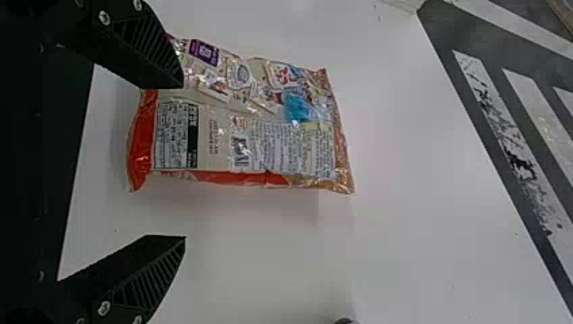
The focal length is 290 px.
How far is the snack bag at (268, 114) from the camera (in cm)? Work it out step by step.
Real span ≈ 20.1 cm
Endpoints: (137, 113), (340, 116)
Span in the image = √((340 − 137)² + (116 − 113)²) = 203 px
Distance = focal length × real span ÷ span in the image = 290 × 20.1 ÷ 203 = 28.7 cm
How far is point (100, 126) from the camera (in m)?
0.26
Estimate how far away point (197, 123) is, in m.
0.25
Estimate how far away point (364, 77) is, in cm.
47.2
